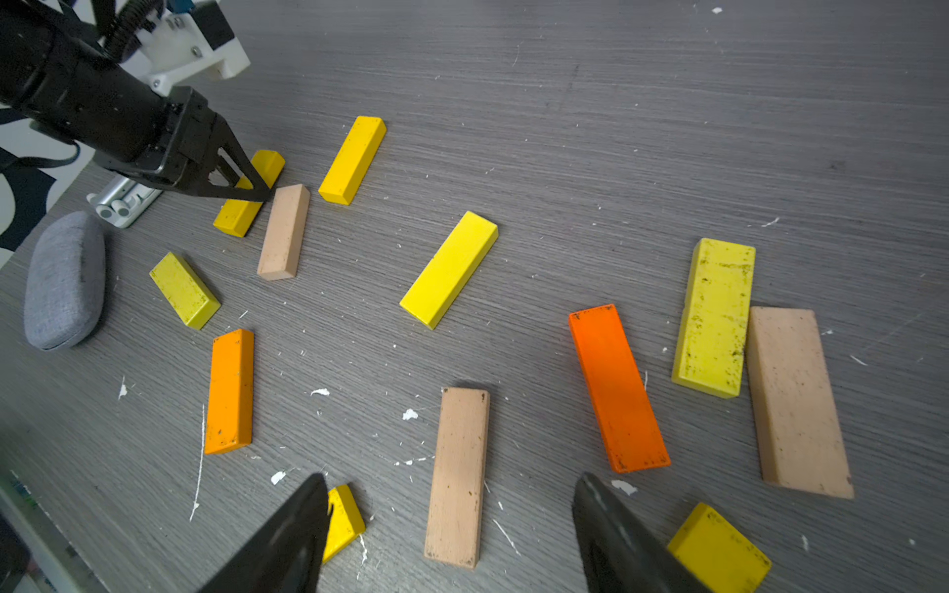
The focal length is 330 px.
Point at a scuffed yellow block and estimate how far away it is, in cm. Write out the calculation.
Location: (193, 301)
Edge pixels: (169, 302), (199, 279)
Size in pixels = sqrt((199 - 169)**2 + (302 - 279)**2) = 38 px
True size ~ 3.7 cm
Distance = focal length * true size / size in pixels = 330 * 3.7 / 38 = 32.1 cm
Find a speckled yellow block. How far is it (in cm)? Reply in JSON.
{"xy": [238, 211], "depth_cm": 33.3}
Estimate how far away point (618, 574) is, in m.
0.07
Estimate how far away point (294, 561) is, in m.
0.07
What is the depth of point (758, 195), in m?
0.23
